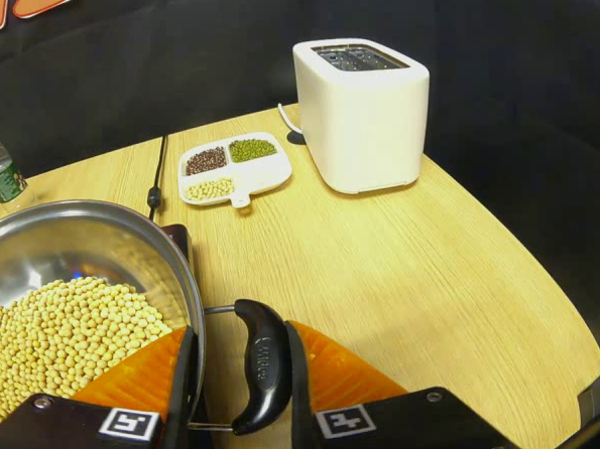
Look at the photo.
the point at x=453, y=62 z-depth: 67 centimeters
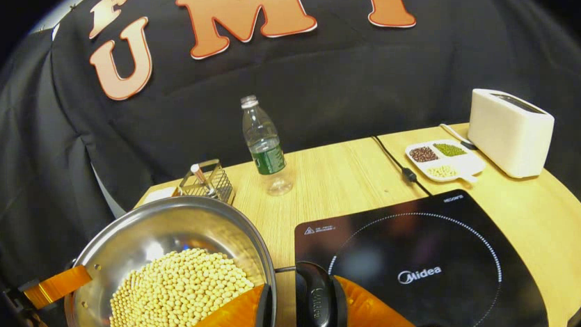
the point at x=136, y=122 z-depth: 65 centimeters
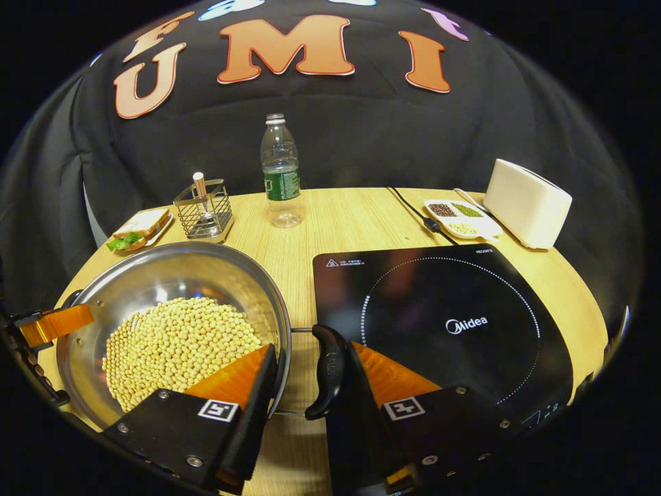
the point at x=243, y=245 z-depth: 37 centimeters
